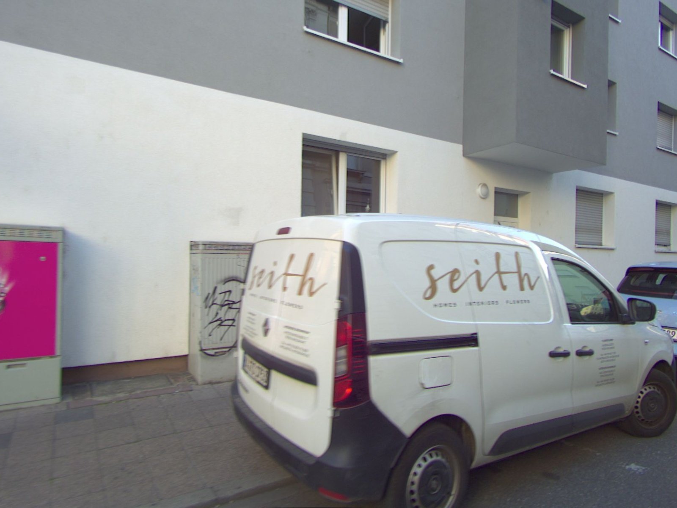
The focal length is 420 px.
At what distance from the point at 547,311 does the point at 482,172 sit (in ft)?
18.1

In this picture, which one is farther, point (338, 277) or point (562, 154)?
point (562, 154)

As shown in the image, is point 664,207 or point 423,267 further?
point 664,207

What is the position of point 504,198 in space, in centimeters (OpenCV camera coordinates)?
(351, -114, 906)

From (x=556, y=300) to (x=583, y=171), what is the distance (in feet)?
27.6

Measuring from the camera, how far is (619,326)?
3.54 m

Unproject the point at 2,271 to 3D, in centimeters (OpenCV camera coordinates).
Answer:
(-307, 15, 365)

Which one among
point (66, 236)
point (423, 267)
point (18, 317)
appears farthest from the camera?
point (66, 236)

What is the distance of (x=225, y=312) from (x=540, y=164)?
285 inches

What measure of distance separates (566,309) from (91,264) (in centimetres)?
455

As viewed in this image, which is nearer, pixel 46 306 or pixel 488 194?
pixel 46 306

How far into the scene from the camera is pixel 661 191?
1251 cm

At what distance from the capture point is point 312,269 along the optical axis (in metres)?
2.35

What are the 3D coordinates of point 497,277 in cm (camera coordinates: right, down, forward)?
(103, 15, 277)

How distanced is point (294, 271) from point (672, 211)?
15.0m

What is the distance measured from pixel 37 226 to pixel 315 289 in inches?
123

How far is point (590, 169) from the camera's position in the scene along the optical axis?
403 inches

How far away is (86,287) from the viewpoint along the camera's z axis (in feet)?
14.4

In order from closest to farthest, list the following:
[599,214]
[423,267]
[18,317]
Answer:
[423,267]
[18,317]
[599,214]

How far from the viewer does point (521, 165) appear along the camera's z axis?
28.6ft

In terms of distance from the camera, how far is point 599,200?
433 inches

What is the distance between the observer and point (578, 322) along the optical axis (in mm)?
3225

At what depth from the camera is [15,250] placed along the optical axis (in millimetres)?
3688
